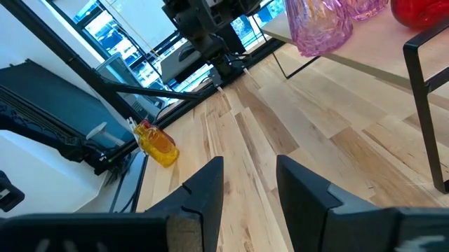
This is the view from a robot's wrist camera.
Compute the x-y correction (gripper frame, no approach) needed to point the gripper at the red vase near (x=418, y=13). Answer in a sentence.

The alignment correction needed for the red vase near (x=418, y=13) in gripper coordinates is 15.3 cm right and 7.9 cm up.

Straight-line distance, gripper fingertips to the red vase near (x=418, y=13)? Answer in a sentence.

Distance from the claw tips to the red vase near (x=418, y=13) is estimated at 21.1 cm.

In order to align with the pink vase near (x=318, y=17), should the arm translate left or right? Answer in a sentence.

The side of the gripper that the pink vase near (x=318, y=17) is on is the right.

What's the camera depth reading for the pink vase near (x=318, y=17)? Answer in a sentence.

Along the camera's viewing axis, the pink vase near (x=318, y=17) is 27.0 cm out.

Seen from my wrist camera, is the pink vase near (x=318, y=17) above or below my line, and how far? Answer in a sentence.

In the end effector's frame, the pink vase near (x=318, y=17)'s up/down displacement from the approach line is 8.3 cm up.

